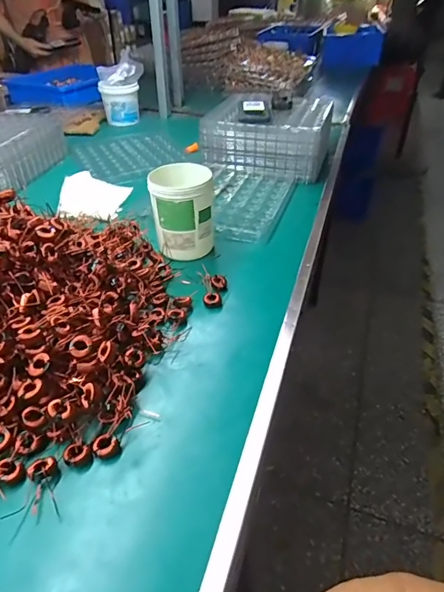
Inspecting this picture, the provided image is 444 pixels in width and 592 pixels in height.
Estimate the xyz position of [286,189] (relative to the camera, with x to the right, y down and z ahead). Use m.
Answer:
(0.147, -0.243, 0.936)

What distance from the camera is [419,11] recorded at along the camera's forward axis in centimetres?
205.4

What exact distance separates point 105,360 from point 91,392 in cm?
3.6

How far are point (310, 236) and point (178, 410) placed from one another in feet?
1.42

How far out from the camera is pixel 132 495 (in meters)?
0.40

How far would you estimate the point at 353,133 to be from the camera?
6.888 feet

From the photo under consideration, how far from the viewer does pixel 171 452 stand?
43.9 cm

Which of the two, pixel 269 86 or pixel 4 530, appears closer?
pixel 4 530

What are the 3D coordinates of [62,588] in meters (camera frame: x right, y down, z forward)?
(-0.134, 0.246, 0.345)

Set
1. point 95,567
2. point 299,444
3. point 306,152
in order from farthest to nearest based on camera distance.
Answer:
point 299,444, point 306,152, point 95,567

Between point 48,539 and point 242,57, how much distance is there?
162.7 cm

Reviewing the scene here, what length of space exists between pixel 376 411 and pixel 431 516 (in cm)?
31.8

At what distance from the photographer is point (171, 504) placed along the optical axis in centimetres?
39.5

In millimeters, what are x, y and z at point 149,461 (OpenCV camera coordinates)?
(-76, 174, 432)

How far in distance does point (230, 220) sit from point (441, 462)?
0.93 metres

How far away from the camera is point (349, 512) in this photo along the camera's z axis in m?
1.08

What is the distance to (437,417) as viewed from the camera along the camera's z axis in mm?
1266

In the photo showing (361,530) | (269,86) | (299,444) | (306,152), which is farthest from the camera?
(269,86)

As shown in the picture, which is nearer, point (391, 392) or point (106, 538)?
point (106, 538)

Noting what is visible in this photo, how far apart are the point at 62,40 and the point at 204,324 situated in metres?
1.87

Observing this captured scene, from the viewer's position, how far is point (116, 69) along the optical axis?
1270 millimetres

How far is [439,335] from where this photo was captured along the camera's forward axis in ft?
5.20

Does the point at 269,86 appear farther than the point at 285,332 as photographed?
Yes
